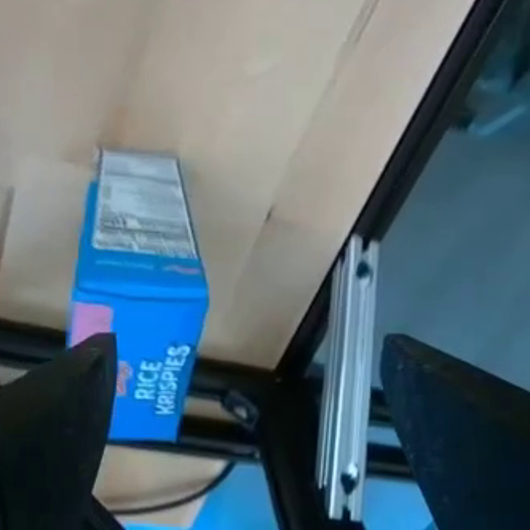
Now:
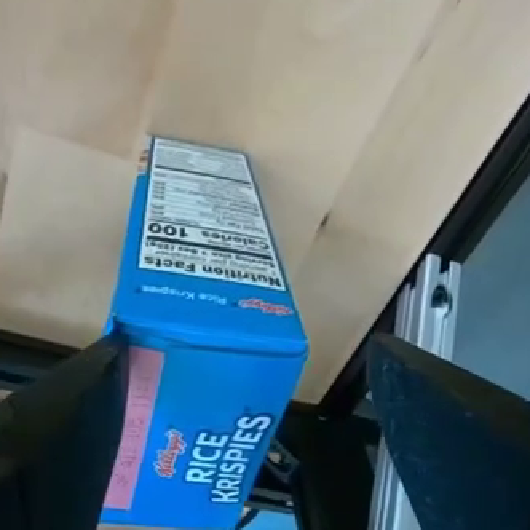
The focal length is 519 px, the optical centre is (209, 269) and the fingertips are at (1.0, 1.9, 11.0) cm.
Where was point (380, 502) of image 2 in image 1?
[325, 436]
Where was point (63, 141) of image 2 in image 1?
[60, 162]
